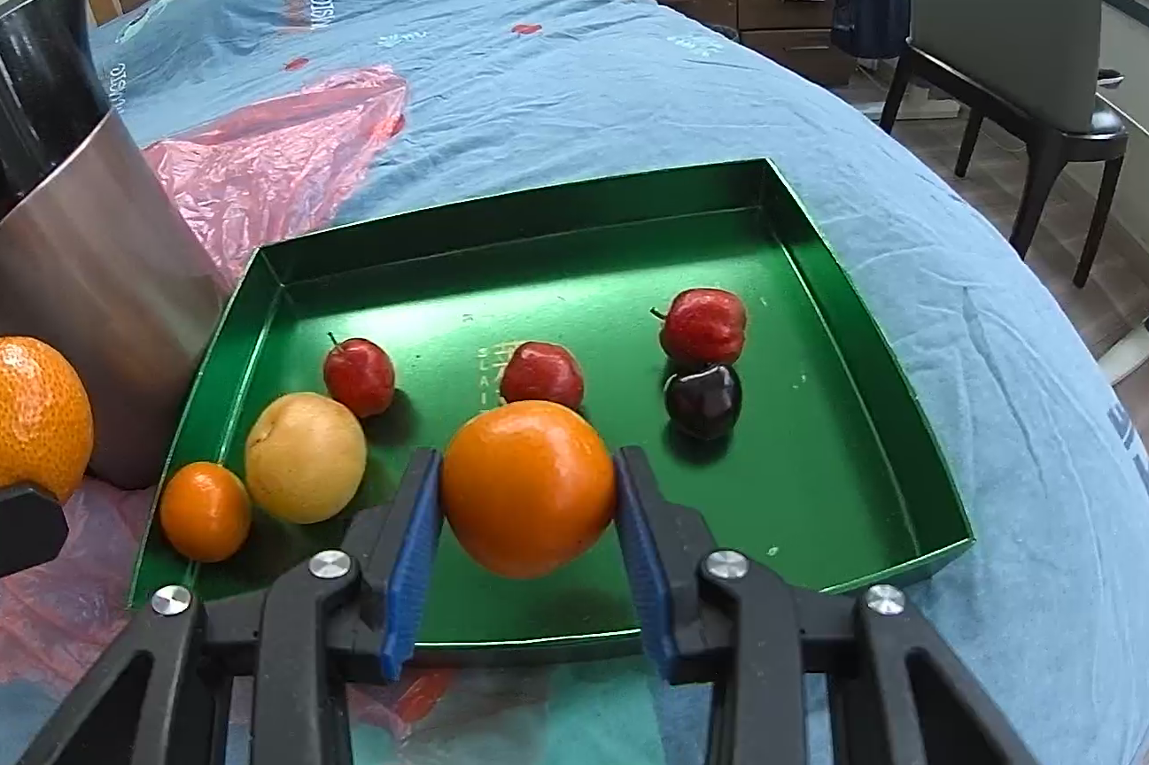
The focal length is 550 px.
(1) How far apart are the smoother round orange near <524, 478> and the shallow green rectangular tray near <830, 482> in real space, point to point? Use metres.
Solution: 0.134 metres
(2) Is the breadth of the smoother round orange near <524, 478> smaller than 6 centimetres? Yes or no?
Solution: yes
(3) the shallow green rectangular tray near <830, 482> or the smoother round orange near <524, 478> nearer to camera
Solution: the smoother round orange
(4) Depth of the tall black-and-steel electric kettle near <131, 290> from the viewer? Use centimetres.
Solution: 19.6 centimetres
